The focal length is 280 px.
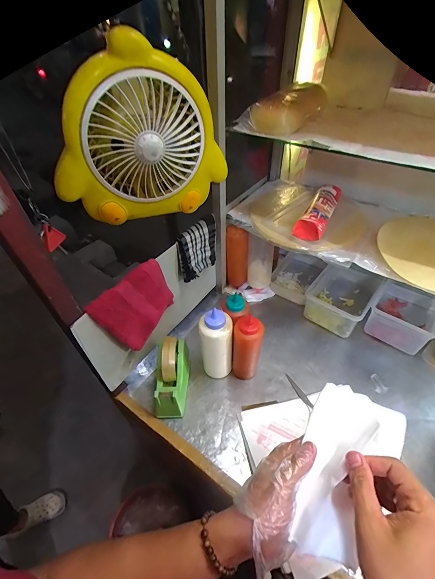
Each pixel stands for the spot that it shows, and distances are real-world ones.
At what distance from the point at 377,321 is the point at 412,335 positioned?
0.078 m

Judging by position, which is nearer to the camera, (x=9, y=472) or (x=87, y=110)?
(x=87, y=110)

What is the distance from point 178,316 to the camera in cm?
71.7

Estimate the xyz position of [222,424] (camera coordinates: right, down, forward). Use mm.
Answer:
(11, 287, 587)

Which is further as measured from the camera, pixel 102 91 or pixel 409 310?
pixel 409 310

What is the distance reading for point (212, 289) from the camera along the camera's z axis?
0.830 m

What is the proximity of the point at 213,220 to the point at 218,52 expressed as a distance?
31.0 centimetres

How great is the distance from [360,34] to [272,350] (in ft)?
2.238

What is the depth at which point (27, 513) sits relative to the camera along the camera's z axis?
1.225 metres

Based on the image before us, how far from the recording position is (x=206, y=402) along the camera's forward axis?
61.7 centimetres

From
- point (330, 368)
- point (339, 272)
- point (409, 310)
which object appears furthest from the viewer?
point (339, 272)

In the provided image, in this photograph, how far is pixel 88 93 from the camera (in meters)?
0.339

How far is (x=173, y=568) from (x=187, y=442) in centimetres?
25.5

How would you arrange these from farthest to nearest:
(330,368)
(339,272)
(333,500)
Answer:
(339,272) → (330,368) → (333,500)

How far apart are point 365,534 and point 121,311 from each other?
0.445m

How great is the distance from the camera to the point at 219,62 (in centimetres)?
43.8

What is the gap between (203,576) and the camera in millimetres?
307

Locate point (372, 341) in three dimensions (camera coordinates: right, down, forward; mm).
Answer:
(402, 134, 719)

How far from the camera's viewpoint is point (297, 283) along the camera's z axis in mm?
861

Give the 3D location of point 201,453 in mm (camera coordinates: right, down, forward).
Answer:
(-32, 325, 548)

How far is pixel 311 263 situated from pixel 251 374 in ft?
1.421

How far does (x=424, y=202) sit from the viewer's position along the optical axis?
643mm

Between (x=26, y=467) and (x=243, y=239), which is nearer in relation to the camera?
(x=243, y=239)
